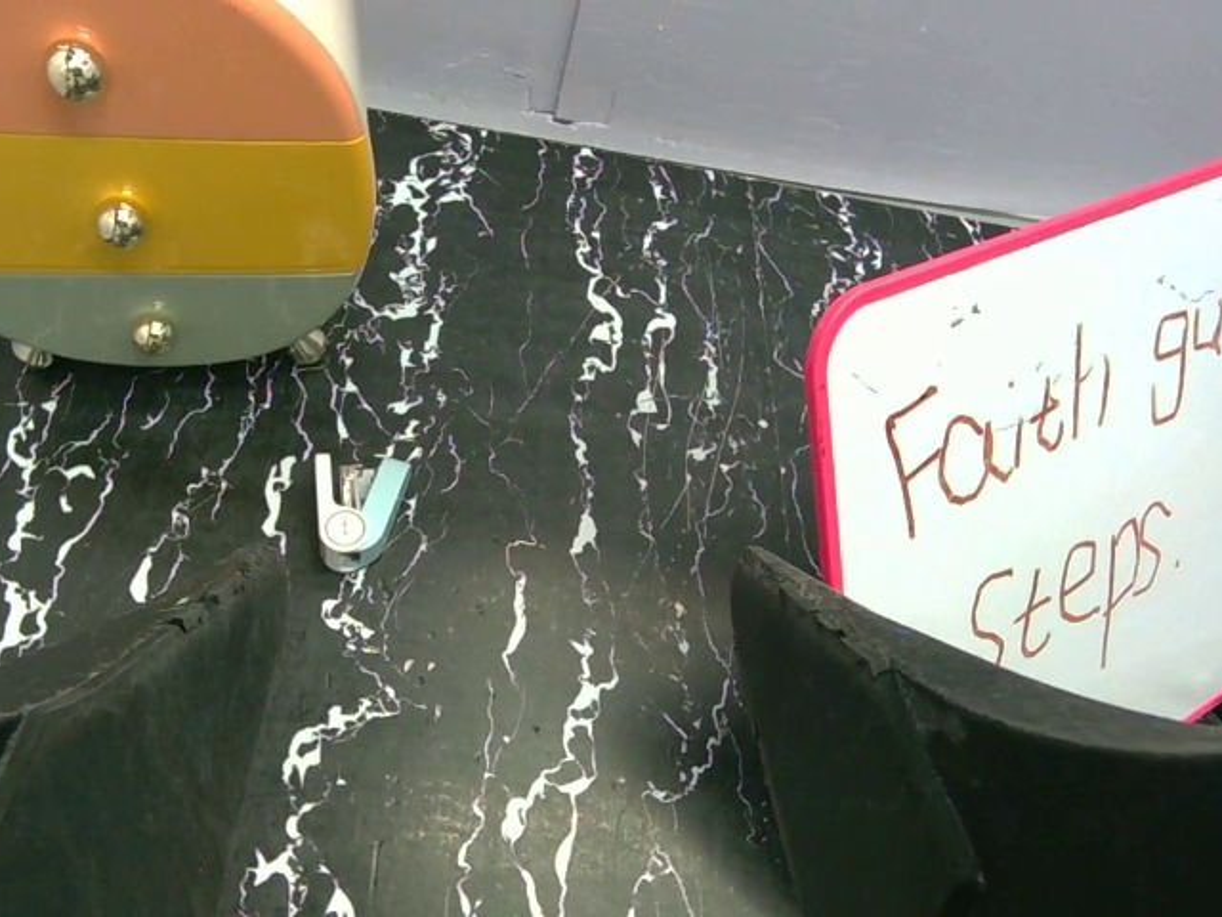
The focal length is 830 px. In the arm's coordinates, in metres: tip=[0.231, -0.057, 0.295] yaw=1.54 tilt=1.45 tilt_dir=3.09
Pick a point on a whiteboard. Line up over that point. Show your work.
Whiteboard: at (1077, 383)
Where the gripper would land: (417, 830)
Error right in the image ≈ 0.242 m
Error up in the image ≈ 0.141 m
Image right, in the arm's axes = (cos(yaw), sin(yaw)) = (cos(1.54), sin(1.54)) = (0.031, 1.000)
Image up, in the arm's axes = (-sin(yaw), cos(yaw)) = (-1.000, 0.031)
Move = error right × image right + error up × image up = 0.242 × (0.031, 1.000) + 0.141 × (-1.000, 0.031) = (-0.133, 0.246) m
New position = tip + move = (0.231, -0.057) + (-0.133, 0.246) = (0.098, 0.189) m
Distance to move = √((-0.133)² + 0.246²) = 0.280 m
Lined up already (within 0.02 m)? 0.280 ≥ 0.02, so no
